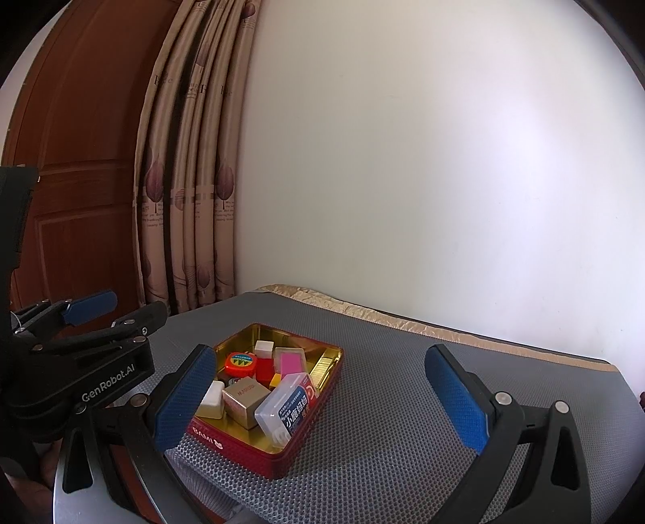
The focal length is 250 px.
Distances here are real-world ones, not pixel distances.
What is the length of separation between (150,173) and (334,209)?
0.62 meters

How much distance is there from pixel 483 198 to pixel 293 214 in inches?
21.53

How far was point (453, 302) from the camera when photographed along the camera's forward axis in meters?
0.59

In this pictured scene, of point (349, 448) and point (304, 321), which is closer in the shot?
point (349, 448)

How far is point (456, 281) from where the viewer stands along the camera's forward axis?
57.2 centimetres

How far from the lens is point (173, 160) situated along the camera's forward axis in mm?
658

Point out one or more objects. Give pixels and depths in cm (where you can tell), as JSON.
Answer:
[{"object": "clear box", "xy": [288, 405]}, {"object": "table", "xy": [404, 435], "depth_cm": 26.8}]

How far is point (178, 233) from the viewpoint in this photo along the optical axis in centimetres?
71.9

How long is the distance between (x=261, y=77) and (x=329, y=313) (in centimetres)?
87.5

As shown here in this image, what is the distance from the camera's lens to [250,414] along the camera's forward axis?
0.25 meters

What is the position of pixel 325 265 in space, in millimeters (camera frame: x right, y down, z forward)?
(13, -26, 737)

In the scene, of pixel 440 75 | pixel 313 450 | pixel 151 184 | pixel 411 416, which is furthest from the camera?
pixel 151 184

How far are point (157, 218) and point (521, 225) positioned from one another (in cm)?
105.9

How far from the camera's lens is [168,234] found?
72.0cm

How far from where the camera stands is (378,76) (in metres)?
0.53

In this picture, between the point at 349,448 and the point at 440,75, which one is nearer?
the point at 349,448

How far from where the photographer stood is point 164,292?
0.74m

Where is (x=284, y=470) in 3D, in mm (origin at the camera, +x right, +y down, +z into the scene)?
(-38, 206, 199)
